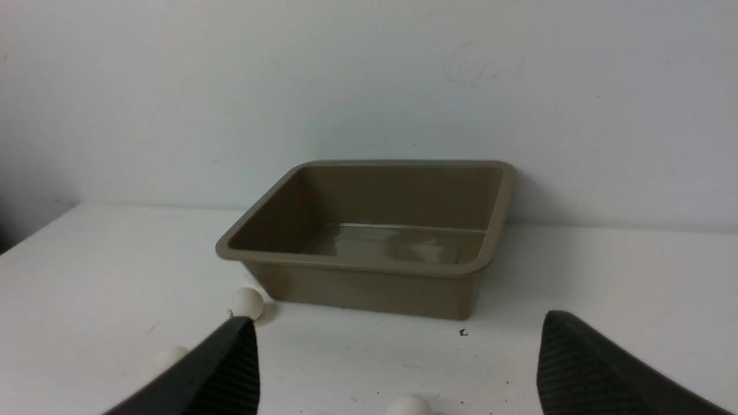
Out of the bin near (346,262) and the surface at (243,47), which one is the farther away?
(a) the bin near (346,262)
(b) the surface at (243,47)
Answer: b
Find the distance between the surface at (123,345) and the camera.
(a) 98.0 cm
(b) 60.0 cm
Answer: b
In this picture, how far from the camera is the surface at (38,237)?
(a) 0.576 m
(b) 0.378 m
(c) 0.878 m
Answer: c
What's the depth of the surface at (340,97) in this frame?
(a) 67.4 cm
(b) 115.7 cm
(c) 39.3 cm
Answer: a
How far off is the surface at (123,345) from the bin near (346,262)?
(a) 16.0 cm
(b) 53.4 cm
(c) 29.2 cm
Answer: c
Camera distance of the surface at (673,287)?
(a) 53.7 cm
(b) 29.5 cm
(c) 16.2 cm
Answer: a
